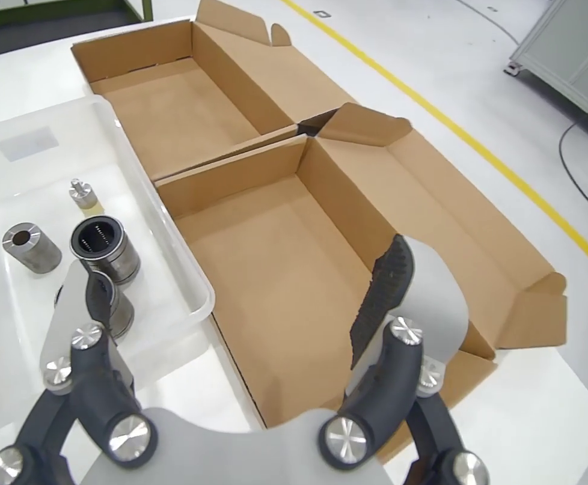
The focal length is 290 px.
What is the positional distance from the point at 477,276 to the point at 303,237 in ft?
0.779

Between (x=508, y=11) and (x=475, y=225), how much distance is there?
486.7 cm

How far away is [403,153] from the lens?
21.07 inches

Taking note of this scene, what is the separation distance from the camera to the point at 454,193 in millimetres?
503

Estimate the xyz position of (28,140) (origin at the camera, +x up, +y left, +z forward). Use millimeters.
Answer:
(120, 311, 291)

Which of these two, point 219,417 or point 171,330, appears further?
point 219,417

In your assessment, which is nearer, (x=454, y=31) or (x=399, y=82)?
(x=399, y=82)

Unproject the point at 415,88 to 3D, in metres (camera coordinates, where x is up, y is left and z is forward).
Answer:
(0.972, -0.763, 1.889)

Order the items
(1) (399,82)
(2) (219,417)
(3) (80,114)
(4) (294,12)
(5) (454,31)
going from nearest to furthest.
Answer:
1. (2) (219,417)
2. (3) (80,114)
3. (1) (399,82)
4. (4) (294,12)
5. (5) (454,31)

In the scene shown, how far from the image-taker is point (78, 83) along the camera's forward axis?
0.448m

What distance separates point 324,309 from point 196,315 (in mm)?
171

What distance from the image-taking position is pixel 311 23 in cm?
205.3

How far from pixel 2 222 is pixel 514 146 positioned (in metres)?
2.349

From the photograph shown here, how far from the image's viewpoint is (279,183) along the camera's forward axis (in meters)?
0.426

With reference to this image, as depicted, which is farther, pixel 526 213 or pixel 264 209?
pixel 526 213

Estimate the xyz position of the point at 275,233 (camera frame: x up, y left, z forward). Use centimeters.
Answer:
(1.1, 2.5, 38.3)

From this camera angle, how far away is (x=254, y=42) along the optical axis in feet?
1.938

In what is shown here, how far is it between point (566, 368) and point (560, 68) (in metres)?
2.787

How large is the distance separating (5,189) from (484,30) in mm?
3990

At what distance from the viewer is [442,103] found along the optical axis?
6.169 feet

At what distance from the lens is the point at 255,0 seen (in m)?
2.081

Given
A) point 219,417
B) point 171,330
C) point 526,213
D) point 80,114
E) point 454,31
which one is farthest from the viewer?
point 454,31

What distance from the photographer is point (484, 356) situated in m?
0.301
